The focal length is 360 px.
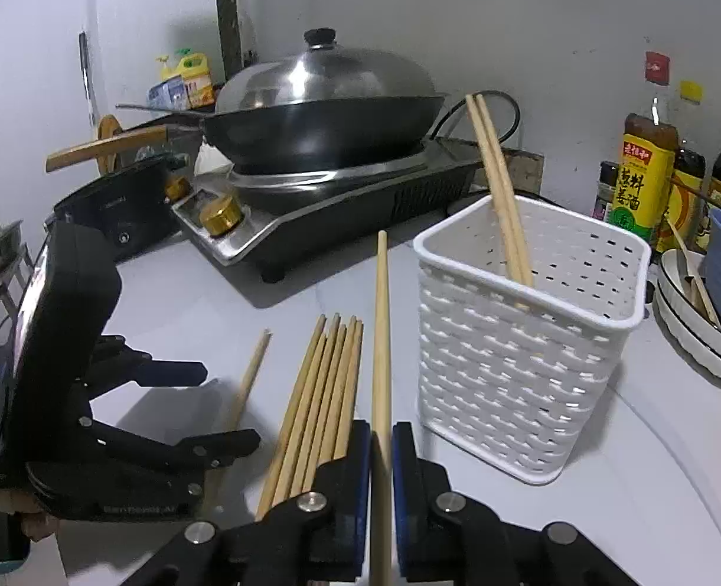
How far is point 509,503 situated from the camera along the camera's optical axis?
15.7cm

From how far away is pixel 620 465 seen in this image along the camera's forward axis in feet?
0.521

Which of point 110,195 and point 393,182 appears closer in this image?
point 393,182

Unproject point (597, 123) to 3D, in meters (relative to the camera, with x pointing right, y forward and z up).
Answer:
(0.333, 0.400, 0.258)

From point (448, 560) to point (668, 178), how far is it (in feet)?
1.413

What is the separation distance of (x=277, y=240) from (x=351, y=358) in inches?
5.13

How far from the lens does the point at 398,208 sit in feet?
1.382

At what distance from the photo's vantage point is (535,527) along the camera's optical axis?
0.465 feet

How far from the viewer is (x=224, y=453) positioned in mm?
173

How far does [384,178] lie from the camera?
0.366m

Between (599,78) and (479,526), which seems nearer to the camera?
(479,526)

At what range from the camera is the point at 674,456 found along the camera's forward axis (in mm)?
151

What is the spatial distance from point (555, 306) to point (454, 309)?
0.152ft

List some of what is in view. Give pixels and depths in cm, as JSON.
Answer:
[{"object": "lidded wok", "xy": [326, 111], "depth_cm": 32.0}, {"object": "stove", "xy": [338, 217], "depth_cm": 35.4}, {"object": "single chopstick", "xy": [382, 353], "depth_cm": 15.9}, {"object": "white perforated basket", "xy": [527, 353], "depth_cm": 13.2}]

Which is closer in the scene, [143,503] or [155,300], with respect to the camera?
[143,503]

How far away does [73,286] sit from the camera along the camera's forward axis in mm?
88

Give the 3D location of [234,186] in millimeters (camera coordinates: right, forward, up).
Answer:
(-154, 414, 134)

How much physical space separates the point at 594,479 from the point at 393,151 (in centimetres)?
37.1
